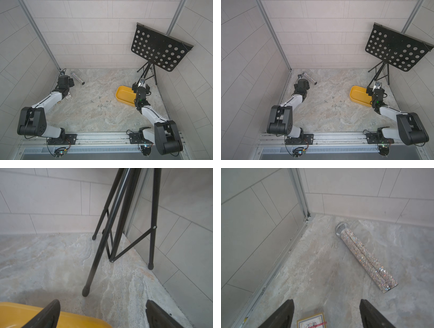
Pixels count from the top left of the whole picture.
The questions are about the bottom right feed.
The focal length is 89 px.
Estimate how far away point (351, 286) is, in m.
0.222
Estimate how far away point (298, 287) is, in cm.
23.7
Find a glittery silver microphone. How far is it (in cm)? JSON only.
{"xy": [366, 256], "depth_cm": 22.0}
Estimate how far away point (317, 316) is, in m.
0.182
